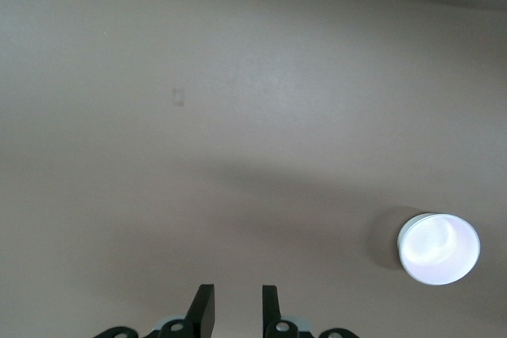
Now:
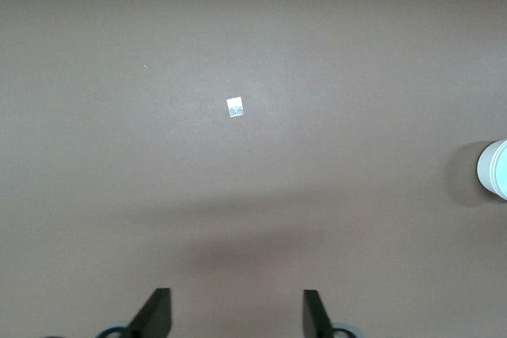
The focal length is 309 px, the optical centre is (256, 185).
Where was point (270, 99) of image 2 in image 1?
[212, 99]
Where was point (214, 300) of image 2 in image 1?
[115, 265]
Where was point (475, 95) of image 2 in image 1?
[422, 159]
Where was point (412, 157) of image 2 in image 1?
[337, 200]
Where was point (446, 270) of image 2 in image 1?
[338, 318]
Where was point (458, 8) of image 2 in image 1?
[431, 65]
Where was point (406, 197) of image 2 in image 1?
[319, 236]
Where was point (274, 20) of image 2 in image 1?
[237, 23]
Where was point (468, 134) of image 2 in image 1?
[402, 197]
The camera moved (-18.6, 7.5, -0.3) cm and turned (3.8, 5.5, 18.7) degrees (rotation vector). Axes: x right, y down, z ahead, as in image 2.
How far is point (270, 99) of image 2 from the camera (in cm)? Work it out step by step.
Same point in image 1: (212, 99)
Lens distortion: small
Without the rotation = (212, 99) rotated by (-3.8, -5.5, -18.7) degrees = (160, 142)
Disparity in x = 160 - 270 = -110 px
Pixels from centre = 160 - 256 = -96 px
Depth = (focal length · move right - pixels from centre · move ahead) / disparity = (309 · (-18.6) - (-96) · (-0.3)) / (-110) = (-5747.4 - 28.8) / (-110) = -5776.2 / (-110) = 52.5 cm
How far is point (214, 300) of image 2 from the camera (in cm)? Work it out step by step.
Same point in image 1: (115, 265)
Lens distortion: small
Without the rotation = (115, 265) rotated by (-3.8, -5.5, -18.7) degrees = (114, 341)
Disparity in x = 114 - 214 = -100 px
Pixels from centre = 114 - 256 = -142 px
Depth = (focal length · move right - pixels from centre · move ahead) / disparity = (309 · (-18.6) - (-142) · (-0.3)) / (-100) = (-5747.4 - 42.6) / (-100) = -5790 / (-100) = 57.9 cm
